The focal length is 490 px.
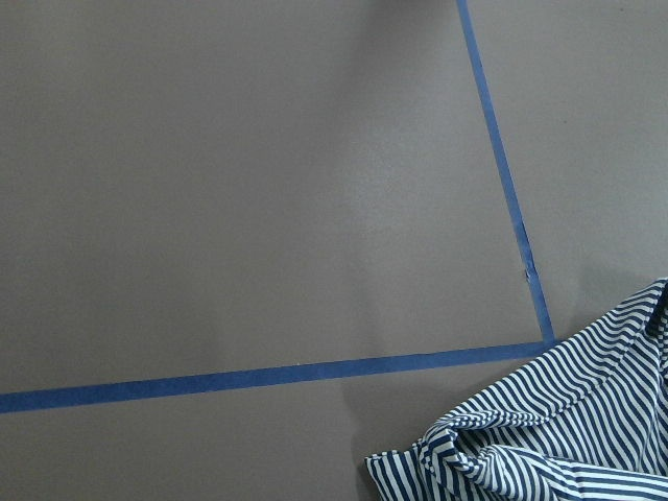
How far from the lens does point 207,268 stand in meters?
0.301

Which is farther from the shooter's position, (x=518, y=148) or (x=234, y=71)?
(x=518, y=148)

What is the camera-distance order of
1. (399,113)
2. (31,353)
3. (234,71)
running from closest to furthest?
(31,353) < (234,71) < (399,113)

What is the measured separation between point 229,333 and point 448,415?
141mm

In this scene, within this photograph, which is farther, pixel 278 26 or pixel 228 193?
pixel 278 26

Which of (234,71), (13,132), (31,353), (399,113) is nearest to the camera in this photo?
(31,353)

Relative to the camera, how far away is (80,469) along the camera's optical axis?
250 millimetres

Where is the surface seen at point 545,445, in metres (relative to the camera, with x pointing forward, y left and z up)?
(0.309, -0.134, -0.122)

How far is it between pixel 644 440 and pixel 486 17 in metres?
0.361

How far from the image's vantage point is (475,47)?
41.8 centimetres

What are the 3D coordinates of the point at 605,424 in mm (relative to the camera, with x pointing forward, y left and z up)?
(324, -182, -115)

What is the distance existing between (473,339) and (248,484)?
16.8 centimetres

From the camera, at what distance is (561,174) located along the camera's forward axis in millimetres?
394

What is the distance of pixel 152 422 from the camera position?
266 mm

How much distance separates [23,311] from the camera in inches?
10.56

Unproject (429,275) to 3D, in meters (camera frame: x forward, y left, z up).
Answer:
(0.336, -0.066, -0.015)

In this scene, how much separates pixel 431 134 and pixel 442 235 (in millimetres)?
84

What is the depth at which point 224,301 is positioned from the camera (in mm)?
297

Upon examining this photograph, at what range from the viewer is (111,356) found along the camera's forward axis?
27.1 cm

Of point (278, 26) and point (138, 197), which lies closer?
point (138, 197)

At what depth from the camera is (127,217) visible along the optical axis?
11.79 inches

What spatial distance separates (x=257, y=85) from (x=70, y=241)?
167mm

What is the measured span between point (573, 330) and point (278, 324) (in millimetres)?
214
